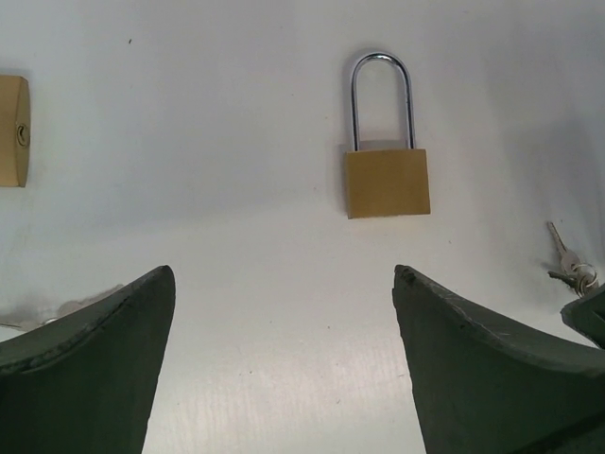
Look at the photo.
1. Horizontal direction for moving the brass padlock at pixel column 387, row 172 to the silver key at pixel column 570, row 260? (left/right)
right
2. Would advancing the gripper 210 millimetres along its pointing direction leave the fingertips short of the point level with the silver key? Reply YES or NO.
NO
3. Would advancing the gripper 60 millimetres along its pointing direction leave the fingertips short of the point level with the brass padlock? Reply YES or NO.
YES
4. As seen in the frame, should the brass padlock be carried up or down to reach the silver key?
down
